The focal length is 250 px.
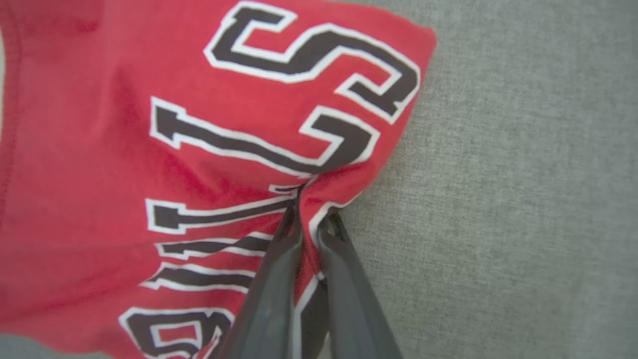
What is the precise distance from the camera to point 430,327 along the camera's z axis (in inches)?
3.66

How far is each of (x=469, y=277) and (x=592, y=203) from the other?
0.053 metres

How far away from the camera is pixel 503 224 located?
89 millimetres

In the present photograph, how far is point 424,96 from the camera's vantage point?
94mm

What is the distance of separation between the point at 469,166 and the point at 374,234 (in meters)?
0.044

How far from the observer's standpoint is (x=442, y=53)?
9.5 centimetres

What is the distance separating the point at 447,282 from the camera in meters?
0.092

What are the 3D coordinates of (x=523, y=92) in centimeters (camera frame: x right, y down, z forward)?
(7.8, -4.0, 9.0)

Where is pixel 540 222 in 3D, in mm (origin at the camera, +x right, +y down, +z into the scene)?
(82, 10, 88)

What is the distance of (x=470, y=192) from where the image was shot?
91 millimetres

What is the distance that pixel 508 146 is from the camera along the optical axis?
0.090 m

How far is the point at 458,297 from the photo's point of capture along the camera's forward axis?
0.091 metres

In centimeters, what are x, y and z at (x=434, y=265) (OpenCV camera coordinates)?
(4.4, 2.6, 9.2)

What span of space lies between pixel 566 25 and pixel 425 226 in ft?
0.324

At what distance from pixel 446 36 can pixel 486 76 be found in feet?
0.073

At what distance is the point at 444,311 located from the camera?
92 millimetres

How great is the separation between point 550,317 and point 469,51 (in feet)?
0.350

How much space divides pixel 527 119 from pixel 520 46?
30 millimetres
